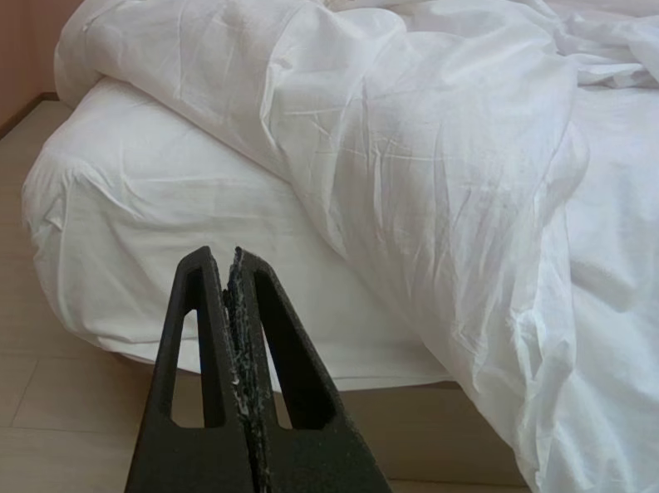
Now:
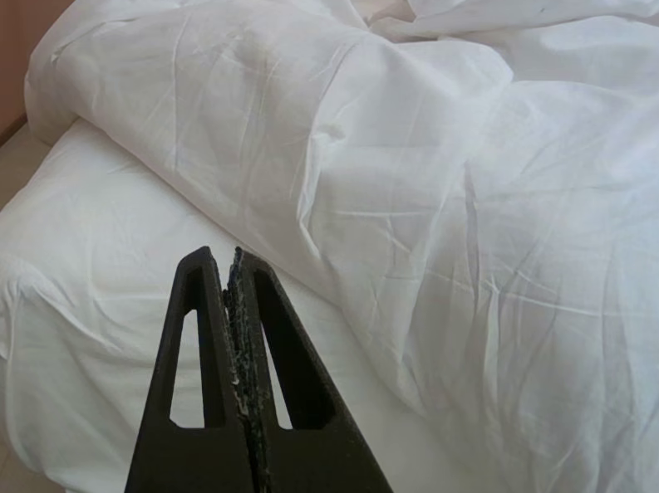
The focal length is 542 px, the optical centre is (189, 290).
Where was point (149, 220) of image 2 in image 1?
[162, 133]
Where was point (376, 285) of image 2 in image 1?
[310, 160]
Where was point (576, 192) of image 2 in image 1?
[425, 91]
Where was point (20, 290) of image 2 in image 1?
[74, 176]
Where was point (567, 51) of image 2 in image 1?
[444, 15]
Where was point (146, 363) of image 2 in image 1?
[160, 226]
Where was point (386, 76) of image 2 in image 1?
[319, 28]
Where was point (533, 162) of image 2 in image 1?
[403, 76]
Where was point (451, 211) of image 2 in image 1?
[353, 107]
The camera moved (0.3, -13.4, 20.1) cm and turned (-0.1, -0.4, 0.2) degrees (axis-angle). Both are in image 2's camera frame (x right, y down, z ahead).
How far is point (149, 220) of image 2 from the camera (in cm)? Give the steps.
Same point in image 1: (162, 133)
Lens distortion: small
Corrected for the turn = (162, 133) rotated by (0.1, 0.4, -0.2) degrees = (165, 132)
Shift in y = 132 - 220 = -88 px
Pixels from centre = 132 - 290 = -158 px
Depth = (focal length * move down - pixels from centre * move ahead) / shift = (542 * (-13.4) - (-158) * 20.1) / (-88) = (-7262.8 - (-3175.8)) / (-88) = -4087 / (-88) = 46.4 cm
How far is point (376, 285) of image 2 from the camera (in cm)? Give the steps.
Same point in image 1: (310, 160)
Lens distortion: small
Corrected for the turn = (310, 160) rotated by (0.1, 0.4, -0.2) degrees = (314, 158)
Shift in y = 158 - 285 = -127 px
Pixels from centre = 158 - 290 = -132 px
Depth = (focal length * move down - pixels from centre * move ahead) / shift = (542 * (-13.4) - (-132) * 20.1) / (-127) = (-7262.8 - (-2653.2)) / (-127) = -4609.6 / (-127) = 36.3 cm
